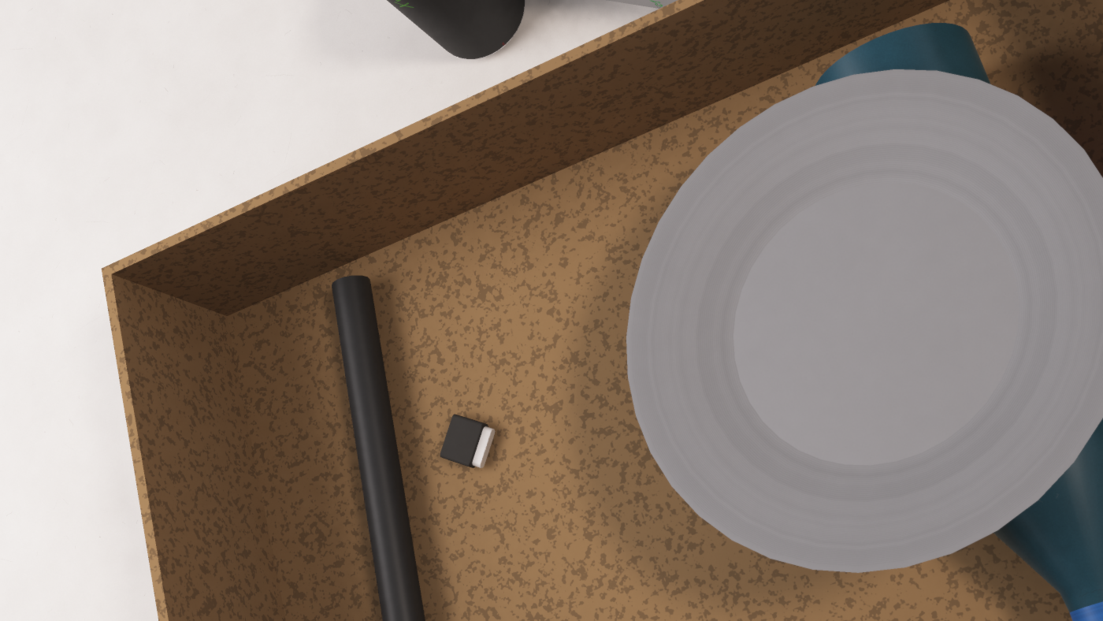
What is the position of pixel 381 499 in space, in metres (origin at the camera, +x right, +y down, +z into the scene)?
(-0.102, 0.114, 0.847)

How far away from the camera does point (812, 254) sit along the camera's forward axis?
2.332 feet

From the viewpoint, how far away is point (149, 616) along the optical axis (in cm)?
92.8

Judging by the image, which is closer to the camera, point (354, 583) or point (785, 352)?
point (785, 352)

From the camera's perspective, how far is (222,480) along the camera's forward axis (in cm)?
87.6

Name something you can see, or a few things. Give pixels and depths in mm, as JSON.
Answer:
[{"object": "plug", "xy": [467, 441], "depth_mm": 850}]

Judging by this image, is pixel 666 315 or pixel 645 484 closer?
pixel 666 315

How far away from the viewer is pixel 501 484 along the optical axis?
2.774 ft

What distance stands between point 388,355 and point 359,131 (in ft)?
0.526

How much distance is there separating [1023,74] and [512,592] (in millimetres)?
413

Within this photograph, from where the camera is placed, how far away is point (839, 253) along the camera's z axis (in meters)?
0.703

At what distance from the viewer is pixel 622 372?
831 mm

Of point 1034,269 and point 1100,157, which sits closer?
point 1034,269

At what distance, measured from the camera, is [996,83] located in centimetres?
78.1

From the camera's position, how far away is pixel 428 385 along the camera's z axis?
88.0 cm

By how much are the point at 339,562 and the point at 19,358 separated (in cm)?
31.8

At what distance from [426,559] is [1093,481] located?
393 millimetres

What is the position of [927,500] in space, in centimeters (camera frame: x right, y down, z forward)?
(17.0, 8.5, 63.4)
